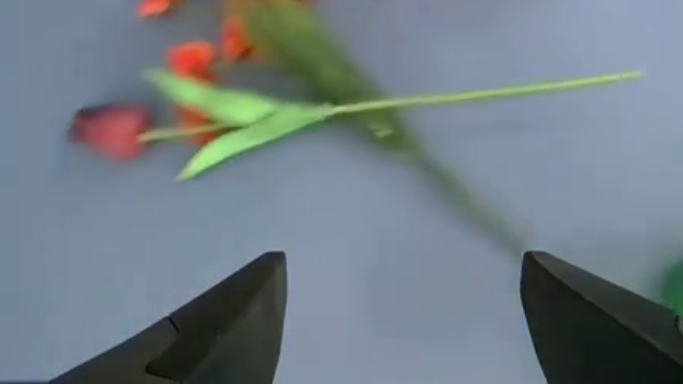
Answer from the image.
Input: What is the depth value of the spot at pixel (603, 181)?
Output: 11.5 in
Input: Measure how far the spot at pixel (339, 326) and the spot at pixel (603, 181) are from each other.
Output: 7.1 in
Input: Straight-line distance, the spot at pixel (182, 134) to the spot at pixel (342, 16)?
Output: 4.9 in
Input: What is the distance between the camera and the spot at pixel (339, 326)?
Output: 12.1 in
